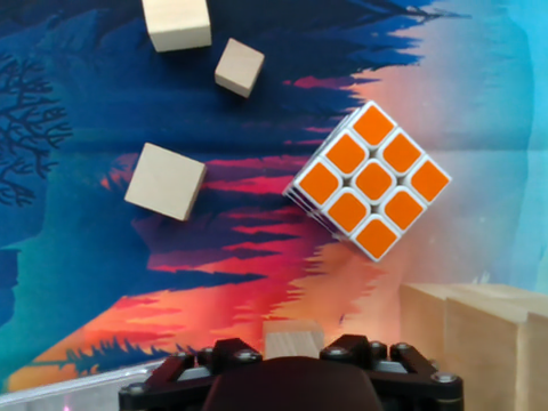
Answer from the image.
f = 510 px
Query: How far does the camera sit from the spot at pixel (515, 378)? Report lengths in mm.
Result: 178
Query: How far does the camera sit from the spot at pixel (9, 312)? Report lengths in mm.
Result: 277
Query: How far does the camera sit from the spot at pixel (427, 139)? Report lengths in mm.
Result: 299
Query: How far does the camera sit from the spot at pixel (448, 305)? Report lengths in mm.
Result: 233
